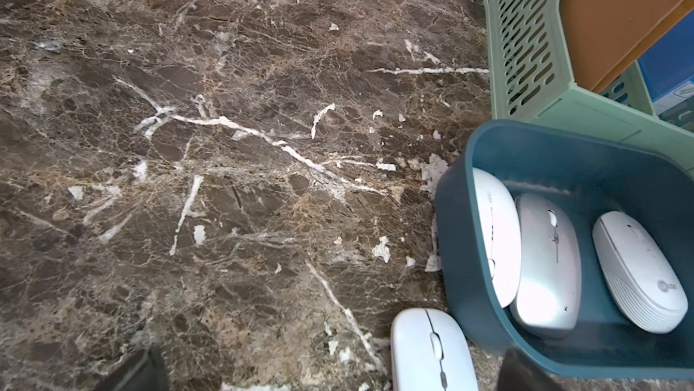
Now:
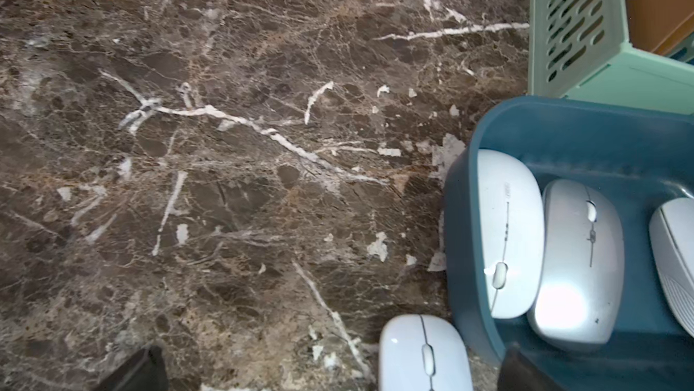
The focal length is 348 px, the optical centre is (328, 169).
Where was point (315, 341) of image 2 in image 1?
[330, 336]
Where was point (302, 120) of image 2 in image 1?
[309, 135]
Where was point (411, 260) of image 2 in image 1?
[410, 261]
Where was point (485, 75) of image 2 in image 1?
[459, 108]
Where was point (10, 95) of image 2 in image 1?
[18, 93]
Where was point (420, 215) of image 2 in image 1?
[415, 222]
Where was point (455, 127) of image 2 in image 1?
[439, 148]
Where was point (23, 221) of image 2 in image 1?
[29, 219]
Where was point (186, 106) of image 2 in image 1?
[201, 116]
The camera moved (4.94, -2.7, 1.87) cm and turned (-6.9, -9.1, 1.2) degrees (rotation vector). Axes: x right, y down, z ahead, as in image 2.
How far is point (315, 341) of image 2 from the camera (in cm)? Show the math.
Match in image 1: (330, 336)
Lens distortion: small, but non-square pixels can throw off triangulation
Depth by eye ≈ 22.2 cm
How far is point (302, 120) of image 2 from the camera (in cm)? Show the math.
Match in image 1: (309, 135)
Lens distortion: small
With the camera's turn undone = (309, 135) rotated by (6.9, 9.1, -1.2) degrees = (363, 92)
Disparity in x = 363 - 302 = 61 px
Pixels from centre = 363 - 328 = 35 px
Depth = (focal length × move right - pixels from centre × move ahead) / disparity = (348 × 4.94 - 35 × 1.87) / 61 = (1719.12 - 65.45) / 61 = 1653.67 / 61 = 27.1 cm
